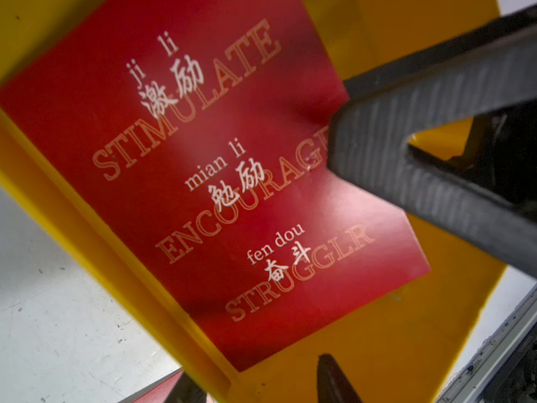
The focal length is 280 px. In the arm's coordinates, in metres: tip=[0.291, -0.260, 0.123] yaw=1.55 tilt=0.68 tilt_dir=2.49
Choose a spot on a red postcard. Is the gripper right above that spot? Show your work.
Red postcard: at (175, 107)
Going straight down, the gripper lands at: (226, 336)
Gap right in the image ≈ -0.027 m
Gap up in the image ≈ 0.082 m
Image right, in the arm's axes = (cos(yaw), sin(yaw)) = (cos(1.55), sin(1.55)) = (0.021, 1.000)
Image up, in the arm's axes = (-sin(yaw), cos(yaw)) = (-1.000, 0.021)
Move = gap right × image right + gap up × image up = -0.027 × (0.021, 1.000) + 0.082 × (-1.000, 0.021) = (-0.083, -0.025) m
New position = tip + move = (0.291, -0.260) + (-0.083, -0.025) = (0.208, -0.285) m
Length of the move = √((-0.083)² + (-0.025)²) = 0.087 m
Lined up (within 0.02 m)? 0.087 ≥ 0.02, so no
